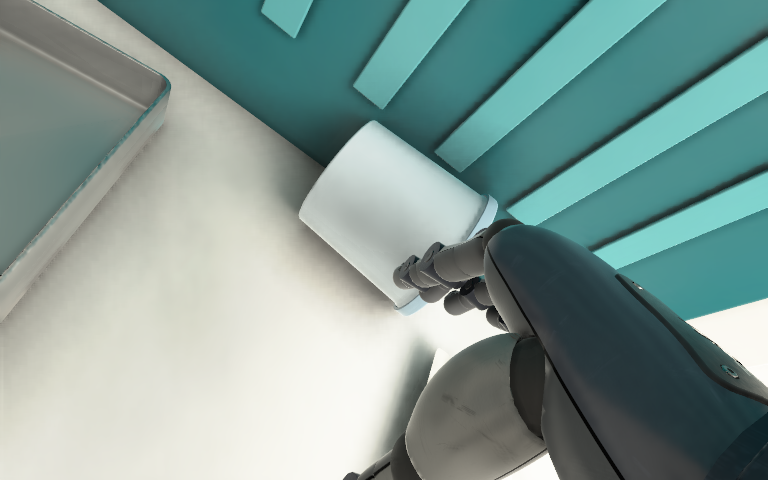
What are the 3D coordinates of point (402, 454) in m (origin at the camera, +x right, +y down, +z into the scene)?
(0.005, 0.061, 0.115)

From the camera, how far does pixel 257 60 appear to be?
31.4 cm

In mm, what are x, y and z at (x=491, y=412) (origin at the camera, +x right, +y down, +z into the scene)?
(24, 38, 91)

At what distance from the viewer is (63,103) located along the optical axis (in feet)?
0.878

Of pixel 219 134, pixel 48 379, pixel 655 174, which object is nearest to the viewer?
pixel 48 379

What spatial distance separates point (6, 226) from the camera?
8.73 inches

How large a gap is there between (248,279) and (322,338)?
6.7cm

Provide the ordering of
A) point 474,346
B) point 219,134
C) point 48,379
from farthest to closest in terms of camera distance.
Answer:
point 219,134
point 48,379
point 474,346

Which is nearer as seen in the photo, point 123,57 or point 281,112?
point 123,57

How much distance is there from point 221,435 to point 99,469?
0.189ft

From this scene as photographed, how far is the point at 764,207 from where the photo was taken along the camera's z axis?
0.268m

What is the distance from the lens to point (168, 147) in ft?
0.976

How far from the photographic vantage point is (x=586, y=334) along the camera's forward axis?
8.4 cm

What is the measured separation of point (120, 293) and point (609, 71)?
319mm

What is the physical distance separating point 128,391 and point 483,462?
8.15 inches

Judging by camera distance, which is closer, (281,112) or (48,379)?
(48,379)

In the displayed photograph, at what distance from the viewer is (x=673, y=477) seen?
6.0 cm

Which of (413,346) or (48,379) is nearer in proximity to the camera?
(48,379)

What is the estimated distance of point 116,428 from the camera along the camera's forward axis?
0.211 metres

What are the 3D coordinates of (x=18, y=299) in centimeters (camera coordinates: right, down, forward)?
(-18.6, 3.0, 20.8)

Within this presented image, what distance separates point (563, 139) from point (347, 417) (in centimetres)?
24.3

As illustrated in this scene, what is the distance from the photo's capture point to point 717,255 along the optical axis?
0.311 m

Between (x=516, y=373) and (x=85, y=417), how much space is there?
223 mm
